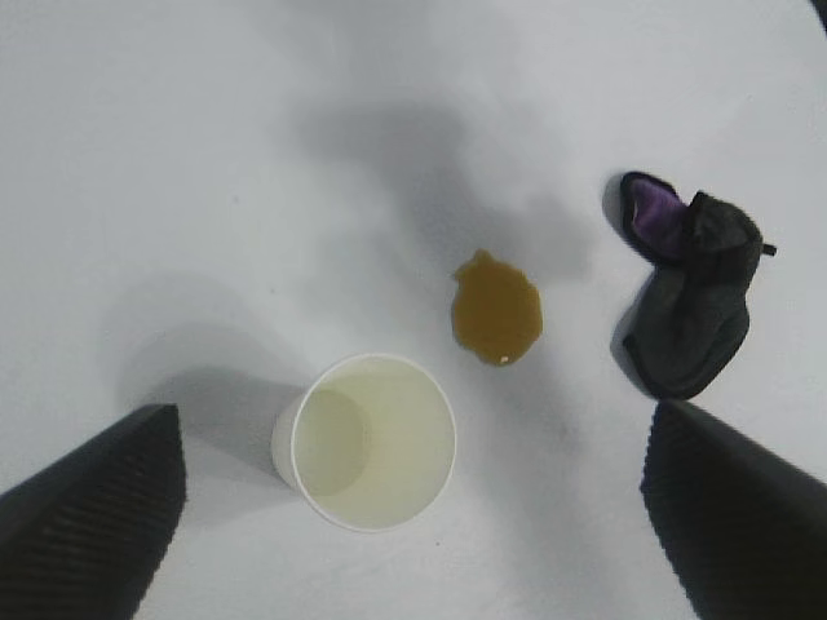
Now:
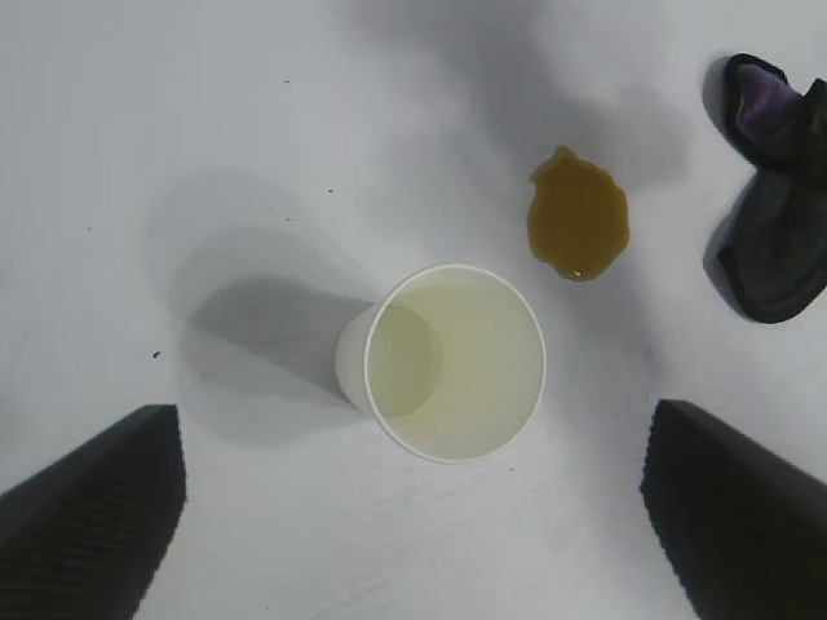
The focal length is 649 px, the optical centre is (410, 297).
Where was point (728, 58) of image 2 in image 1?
[623, 174]
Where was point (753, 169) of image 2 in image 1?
[651, 267]
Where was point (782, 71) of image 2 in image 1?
[670, 184]
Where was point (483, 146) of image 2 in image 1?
[409, 249]
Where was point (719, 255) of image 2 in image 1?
[623, 342]
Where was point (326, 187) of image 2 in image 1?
[267, 287]
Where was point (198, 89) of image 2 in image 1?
[154, 204]
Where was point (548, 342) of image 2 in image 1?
[471, 423]
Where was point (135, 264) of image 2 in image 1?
[89, 357]
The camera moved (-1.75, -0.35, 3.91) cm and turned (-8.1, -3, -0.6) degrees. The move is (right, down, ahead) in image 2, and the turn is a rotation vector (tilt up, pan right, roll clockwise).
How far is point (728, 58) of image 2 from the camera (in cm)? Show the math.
Match in image 1: (623, 174)
Lens distortion: small
Without the rotation = (623, 174) rotated by (8.1, 3, 0.6) degrees = (672, 75)
Shift in x = 672 - 728 = -56 px
Pixels from centre = 672 - 410 = 262 px
Depth = (focal length * move right - pixels from centre * move ahead) / shift = (649 * (-1.75) - 262 * 3.91) / (-56) = (-1135.75 - 1024.42) / (-56) = -2160.17 / (-56) = 38.6 cm
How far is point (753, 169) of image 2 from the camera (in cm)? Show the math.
Match in image 1: (651, 267)
Lens distortion: small
Without the rotation = (651, 267) rotated by (8.1, 3, 0.6) degrees = (696, 175)
Shift in x = 696 - 753 = -57 px
Pixels from centre = 696 - 410 = 286 px
Depth = (focal length * move right - pixels from centre * move ahead) / shift = (649 * (-1.75) - 286 * 3.91) / (-57) = (-1135.75 - 1118.26) / (-57) = -2254.01 / (-57) = 39.5 cm
